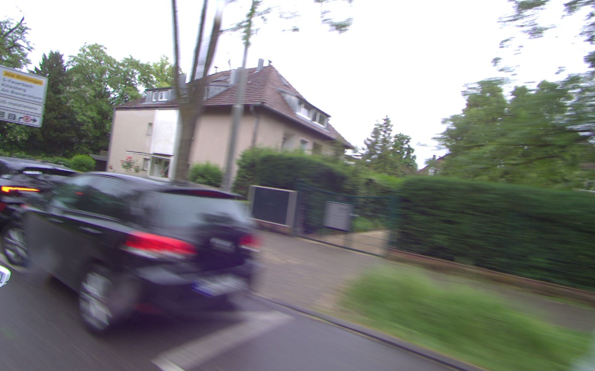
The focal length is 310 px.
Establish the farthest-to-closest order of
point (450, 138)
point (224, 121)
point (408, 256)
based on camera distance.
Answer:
1. point (224, 121)
2. point (450, 138)
3. point (408, 256)

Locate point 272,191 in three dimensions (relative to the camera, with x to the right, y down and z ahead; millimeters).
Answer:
(-805, 185, 9938)

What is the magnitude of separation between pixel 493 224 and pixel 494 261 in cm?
79

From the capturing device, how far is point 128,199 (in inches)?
118

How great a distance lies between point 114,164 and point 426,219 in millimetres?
26460

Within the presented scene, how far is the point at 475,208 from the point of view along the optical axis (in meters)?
7.00

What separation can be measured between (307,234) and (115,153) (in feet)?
74.8

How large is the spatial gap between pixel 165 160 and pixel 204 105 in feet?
56.1

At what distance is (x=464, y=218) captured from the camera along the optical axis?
7.08m

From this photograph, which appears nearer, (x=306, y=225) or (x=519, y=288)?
(x=519, y=288)

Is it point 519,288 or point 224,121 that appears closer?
point 519,288

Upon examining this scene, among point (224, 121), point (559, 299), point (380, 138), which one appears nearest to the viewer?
point (559, 299)

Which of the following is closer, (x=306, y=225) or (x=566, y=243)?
(x=566, y=243)

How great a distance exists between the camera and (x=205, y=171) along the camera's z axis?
1685 centimetres

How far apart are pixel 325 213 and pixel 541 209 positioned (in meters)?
5.90

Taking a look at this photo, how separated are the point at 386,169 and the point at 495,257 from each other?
1924 centimetres

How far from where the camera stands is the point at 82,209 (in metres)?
3.42

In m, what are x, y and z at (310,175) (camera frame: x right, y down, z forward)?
(0.43, -0.31, 9.97)

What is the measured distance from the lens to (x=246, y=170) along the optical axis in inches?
667

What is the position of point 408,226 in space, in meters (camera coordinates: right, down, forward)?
(2.79, 1.00, 7.72)

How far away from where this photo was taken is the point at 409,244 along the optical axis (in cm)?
769

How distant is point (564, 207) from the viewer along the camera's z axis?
6168 mm

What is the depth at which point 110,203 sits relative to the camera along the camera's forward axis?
3.11 meters
